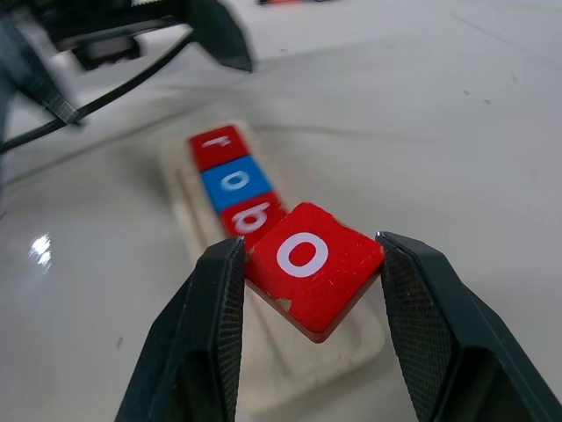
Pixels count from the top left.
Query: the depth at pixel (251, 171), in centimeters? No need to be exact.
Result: 19 cm
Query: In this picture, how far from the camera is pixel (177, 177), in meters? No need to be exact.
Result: 0.21 m
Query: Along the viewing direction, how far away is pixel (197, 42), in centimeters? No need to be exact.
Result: 19 cm
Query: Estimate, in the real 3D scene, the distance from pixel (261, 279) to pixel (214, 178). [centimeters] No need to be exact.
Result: 10 cm
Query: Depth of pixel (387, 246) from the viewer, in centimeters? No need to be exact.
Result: 10 cm
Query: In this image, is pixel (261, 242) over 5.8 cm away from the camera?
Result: yes
